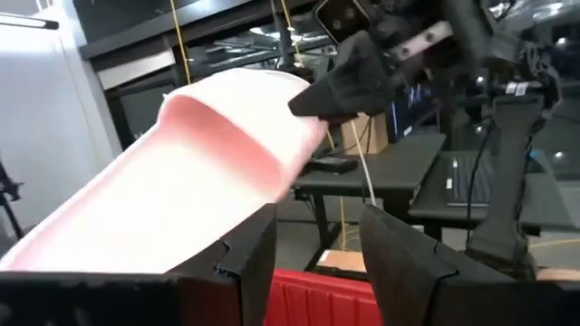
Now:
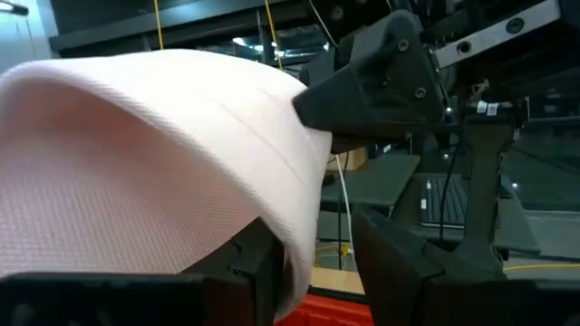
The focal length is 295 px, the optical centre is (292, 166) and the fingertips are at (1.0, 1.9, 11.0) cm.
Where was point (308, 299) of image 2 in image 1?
[332, 282]
